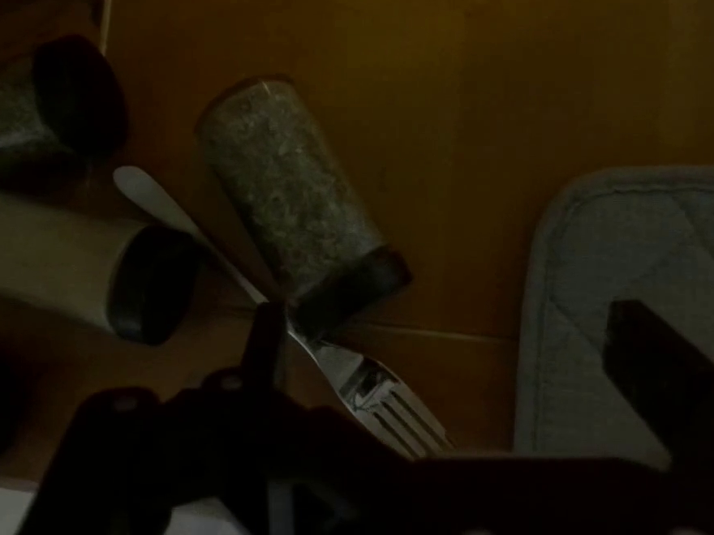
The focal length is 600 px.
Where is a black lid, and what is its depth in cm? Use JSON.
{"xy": [79, 98], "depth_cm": 22.0}
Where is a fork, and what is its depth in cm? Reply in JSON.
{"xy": [383, 404], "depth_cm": 22.2}
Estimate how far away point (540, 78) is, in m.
0.228
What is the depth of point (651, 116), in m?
0.221
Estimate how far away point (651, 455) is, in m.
0.206
